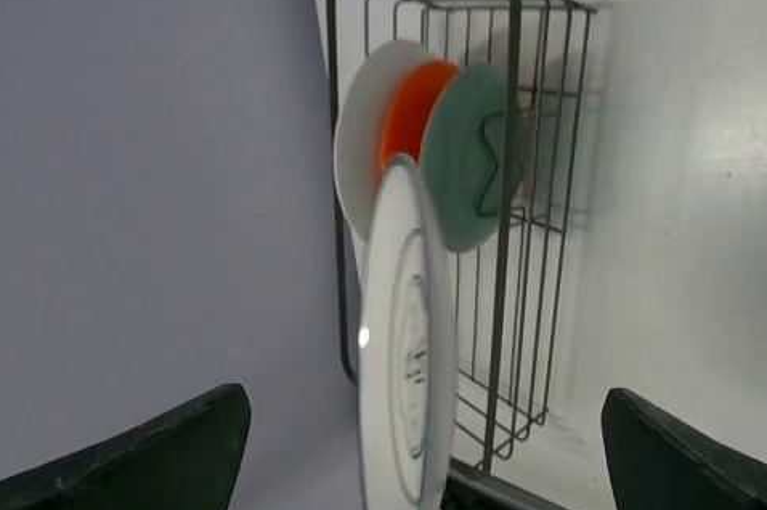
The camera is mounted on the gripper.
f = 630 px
Query: How much approach distance remains between the fingertips and the orange plate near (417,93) (cm)?
Result: 39 cm.
Query: Must the end effector translate rightward to align with the orange plate?
Result: No.
